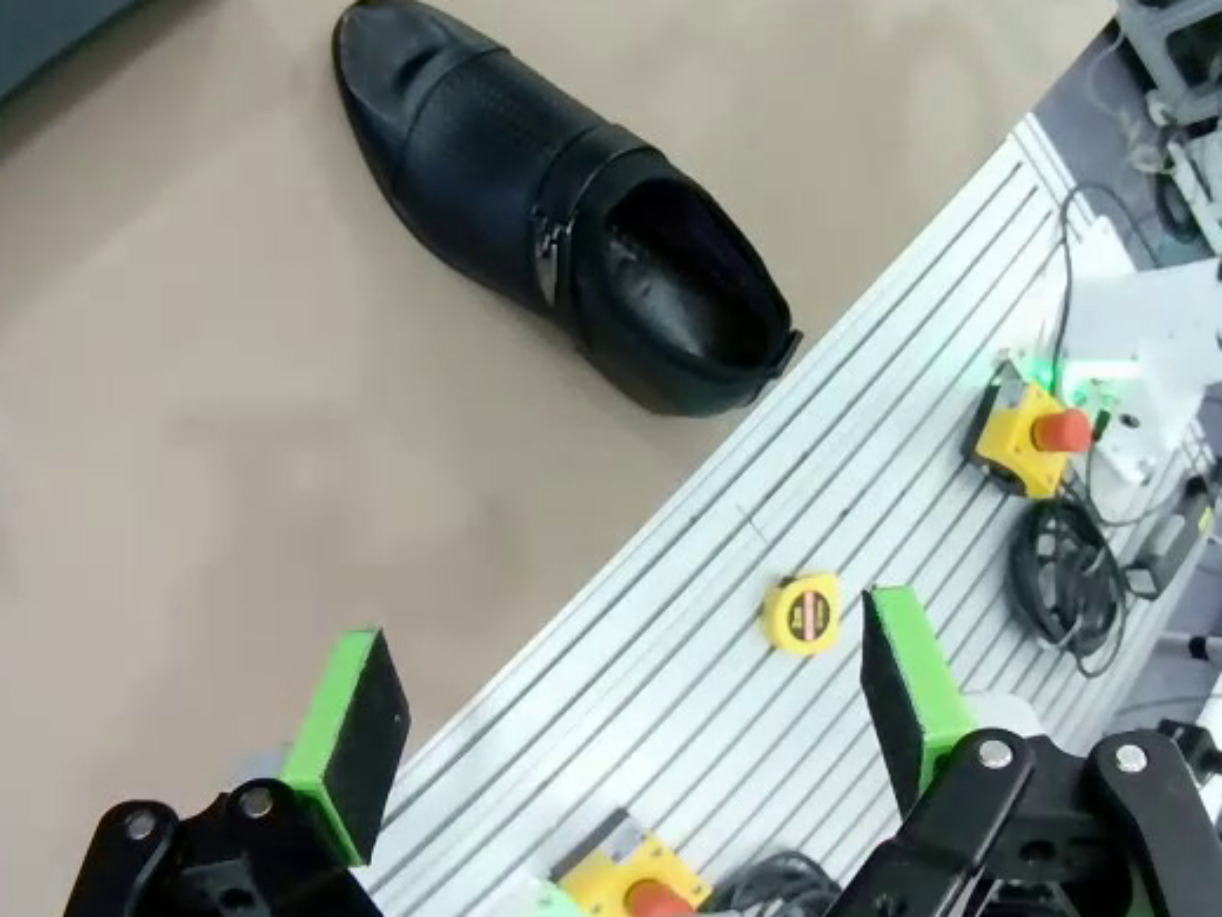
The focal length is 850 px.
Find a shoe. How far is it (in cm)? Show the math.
Location: (532, 193)
Edges: (493, 287), (610, 125)
Span in the image = sqrt((610 - 493)^2 + (287 - 125)^2) = 200 px
Physical span: about 9.6 cm
Distance = focal length * physical span / span in the image = 850 * 9.6 / 200 = 40.8 cm
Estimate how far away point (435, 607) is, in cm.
40.0
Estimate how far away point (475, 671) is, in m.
0.400
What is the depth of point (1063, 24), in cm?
66.7
